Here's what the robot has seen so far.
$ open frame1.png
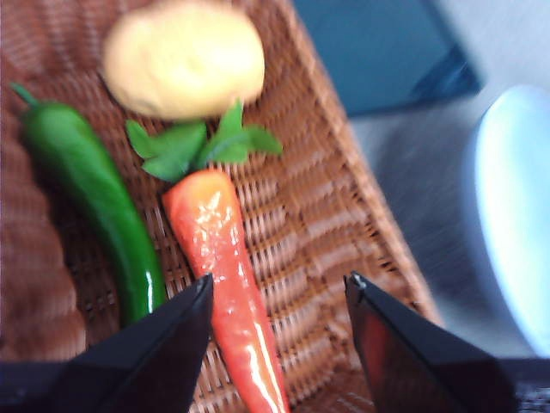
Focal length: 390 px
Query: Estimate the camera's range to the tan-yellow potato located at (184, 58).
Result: 0.211 meters.
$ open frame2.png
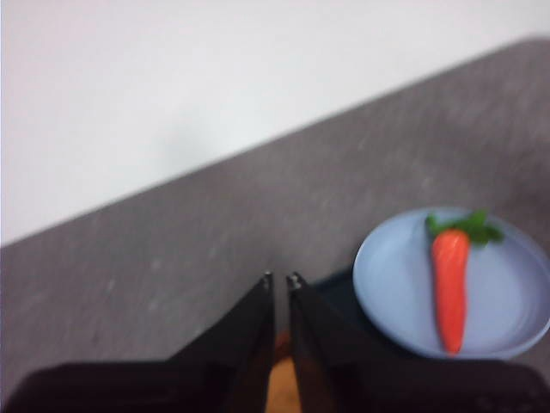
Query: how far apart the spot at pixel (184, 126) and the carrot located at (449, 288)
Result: 0.486 meters.
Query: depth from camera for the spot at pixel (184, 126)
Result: 0.677 meters.
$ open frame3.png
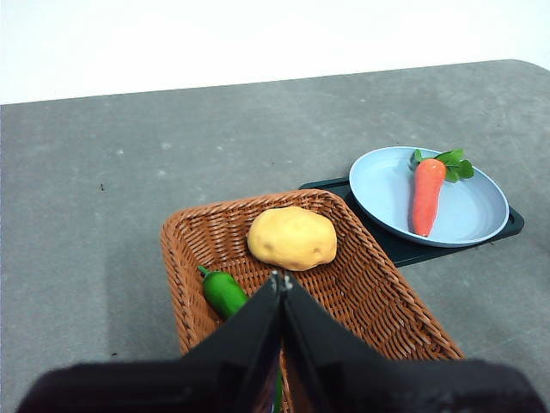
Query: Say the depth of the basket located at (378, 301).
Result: 0.357 meters.
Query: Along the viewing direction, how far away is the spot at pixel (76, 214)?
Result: 0.472 meters.
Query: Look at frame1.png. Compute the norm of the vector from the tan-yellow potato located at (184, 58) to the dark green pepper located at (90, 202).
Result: 0.090 meters.
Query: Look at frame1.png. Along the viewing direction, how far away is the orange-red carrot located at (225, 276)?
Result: 0.203 meters.
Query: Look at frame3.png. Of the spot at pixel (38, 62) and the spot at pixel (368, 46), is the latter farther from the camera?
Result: Yes.
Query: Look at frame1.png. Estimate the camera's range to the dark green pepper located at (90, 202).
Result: 0.193 meters.
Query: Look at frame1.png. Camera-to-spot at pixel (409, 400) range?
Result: 0.052 meters.
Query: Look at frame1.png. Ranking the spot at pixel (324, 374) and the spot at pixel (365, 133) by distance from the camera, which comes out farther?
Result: The spot at pixel (365, 133).
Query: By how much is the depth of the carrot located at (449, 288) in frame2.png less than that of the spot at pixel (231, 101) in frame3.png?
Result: 0.299 meters.
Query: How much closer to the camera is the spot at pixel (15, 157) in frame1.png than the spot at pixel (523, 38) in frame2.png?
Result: 0.712 meters.
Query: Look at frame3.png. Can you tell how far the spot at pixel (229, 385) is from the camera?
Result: 0.059 meters.
